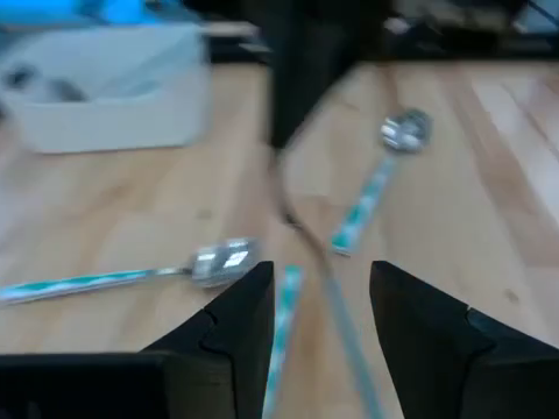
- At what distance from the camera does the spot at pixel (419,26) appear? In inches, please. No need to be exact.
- Depth: 20in.
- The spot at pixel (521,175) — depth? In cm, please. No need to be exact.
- I'd estimate 33cm.
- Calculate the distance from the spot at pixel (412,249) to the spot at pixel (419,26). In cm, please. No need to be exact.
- Around 39cm, point to point.
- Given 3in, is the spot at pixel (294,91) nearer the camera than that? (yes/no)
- no
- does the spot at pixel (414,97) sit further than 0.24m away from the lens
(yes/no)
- yes
